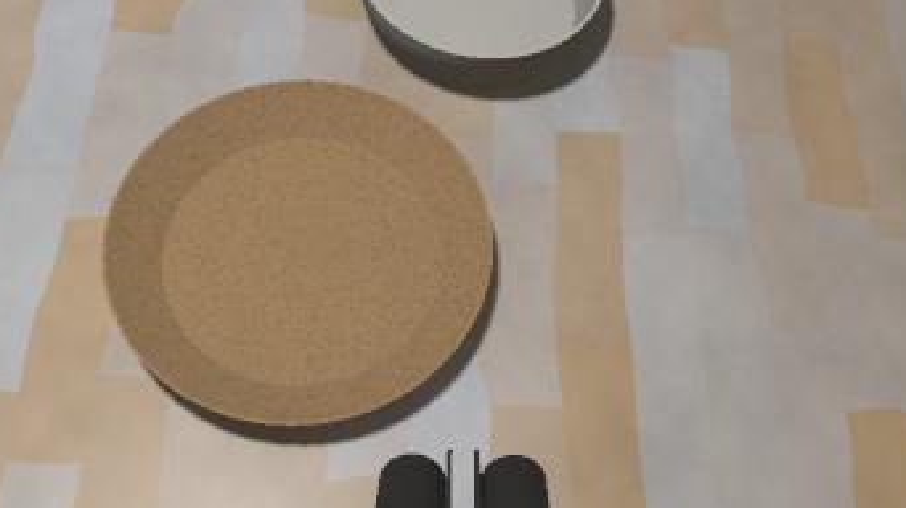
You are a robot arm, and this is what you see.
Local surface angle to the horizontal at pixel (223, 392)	40 deg
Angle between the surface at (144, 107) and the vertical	90 deg
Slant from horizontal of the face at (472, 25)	0 deg
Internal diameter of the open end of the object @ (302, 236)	16 cm
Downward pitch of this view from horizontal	64 deg
